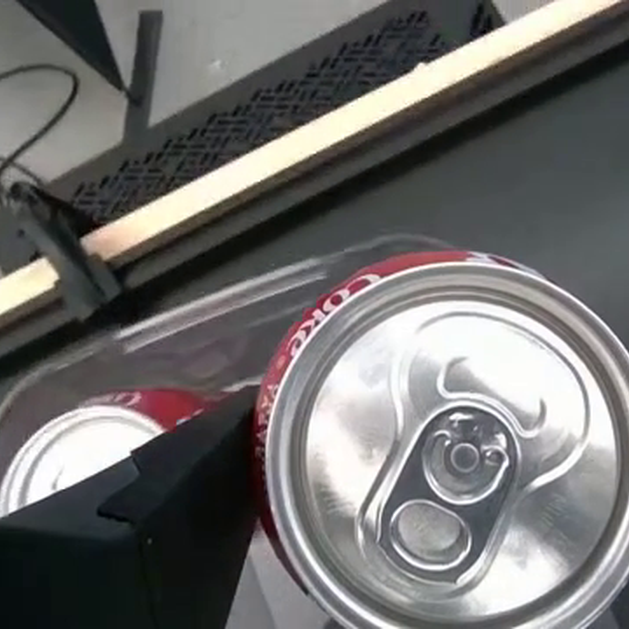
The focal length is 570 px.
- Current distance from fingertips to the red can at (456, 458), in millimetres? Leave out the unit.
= 29
